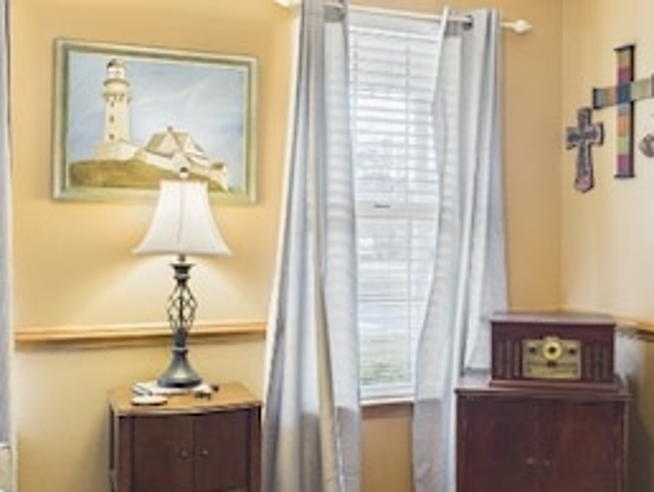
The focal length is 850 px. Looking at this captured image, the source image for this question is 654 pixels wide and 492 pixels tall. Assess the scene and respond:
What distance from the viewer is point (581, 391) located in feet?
9.91

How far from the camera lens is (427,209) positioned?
3.54 m

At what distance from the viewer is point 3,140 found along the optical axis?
2.88m

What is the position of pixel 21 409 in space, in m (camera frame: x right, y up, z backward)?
(-1.05, -0.56, -3.06)

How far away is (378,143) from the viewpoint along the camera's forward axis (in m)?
3.46

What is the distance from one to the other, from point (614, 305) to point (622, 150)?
0.64 m

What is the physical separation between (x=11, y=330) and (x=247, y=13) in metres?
1.43

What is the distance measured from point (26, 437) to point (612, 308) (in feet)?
7.58

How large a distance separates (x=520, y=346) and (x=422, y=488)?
792 millimetres

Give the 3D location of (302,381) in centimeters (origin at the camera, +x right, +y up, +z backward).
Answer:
(-8, -51, -325)

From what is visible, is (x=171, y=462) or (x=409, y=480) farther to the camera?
(x=409, y=480)

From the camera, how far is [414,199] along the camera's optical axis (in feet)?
11.6

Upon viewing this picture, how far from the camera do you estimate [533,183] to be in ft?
12.3

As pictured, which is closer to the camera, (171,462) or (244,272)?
(171,462)

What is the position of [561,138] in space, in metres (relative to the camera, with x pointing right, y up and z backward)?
(1.07, 0.49, -3.77)

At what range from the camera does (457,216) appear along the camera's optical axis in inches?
137

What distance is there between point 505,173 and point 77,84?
1.79m

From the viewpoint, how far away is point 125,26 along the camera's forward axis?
313 centimetres

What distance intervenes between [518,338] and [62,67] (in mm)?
1900

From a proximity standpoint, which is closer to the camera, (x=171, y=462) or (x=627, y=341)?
(x=171, y=462)

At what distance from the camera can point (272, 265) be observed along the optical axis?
3330 mm
